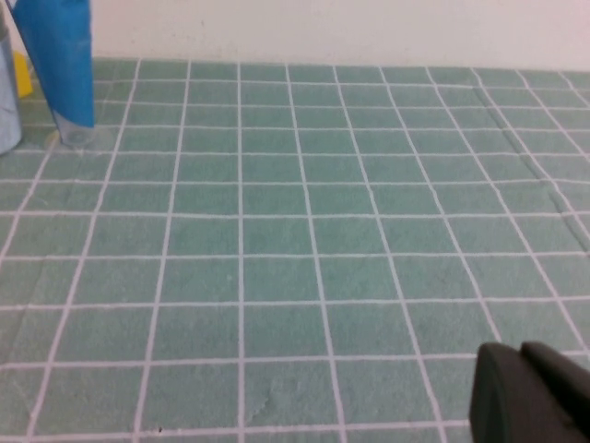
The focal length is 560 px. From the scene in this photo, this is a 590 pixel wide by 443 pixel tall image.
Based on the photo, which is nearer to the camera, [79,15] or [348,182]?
[79,15]

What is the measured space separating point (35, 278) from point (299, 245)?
0.165 metres

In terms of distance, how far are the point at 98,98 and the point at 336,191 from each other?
0.792 feet

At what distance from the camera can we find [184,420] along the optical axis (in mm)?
273

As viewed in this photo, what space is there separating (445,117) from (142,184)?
0.290 m

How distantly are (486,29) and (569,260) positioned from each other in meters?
0.317

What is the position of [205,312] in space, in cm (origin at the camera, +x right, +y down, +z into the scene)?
(-4.8, 4.9, 32.6)

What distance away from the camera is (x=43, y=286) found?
33.2 centimetres

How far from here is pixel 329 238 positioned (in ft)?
1.263

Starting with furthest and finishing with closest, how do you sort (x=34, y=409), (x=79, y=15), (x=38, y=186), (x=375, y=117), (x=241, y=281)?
(x=375, y=117)
(x=38, y=186)
(x=79, y=15)
(x=241, y=281)
(x=34, y=409)

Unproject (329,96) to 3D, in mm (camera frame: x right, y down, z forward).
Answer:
(41, -130, 546)

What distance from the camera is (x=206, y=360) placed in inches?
11.84

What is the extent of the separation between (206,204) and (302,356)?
147 millimetres

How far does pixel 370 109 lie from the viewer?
532 mm

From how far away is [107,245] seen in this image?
0.362 meters

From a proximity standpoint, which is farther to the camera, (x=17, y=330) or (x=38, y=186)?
(x=38, y=186)

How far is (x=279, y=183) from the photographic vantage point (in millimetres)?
430

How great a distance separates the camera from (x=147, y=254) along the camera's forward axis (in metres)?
0.359

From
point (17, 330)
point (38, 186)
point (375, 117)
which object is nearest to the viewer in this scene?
point (17, 330)

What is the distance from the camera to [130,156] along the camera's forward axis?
44.2 centimetres

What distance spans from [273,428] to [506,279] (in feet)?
0.621

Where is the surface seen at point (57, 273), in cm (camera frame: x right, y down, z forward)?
(-14.0, 2.7, 34.1)

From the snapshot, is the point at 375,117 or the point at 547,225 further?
the point at 375,117
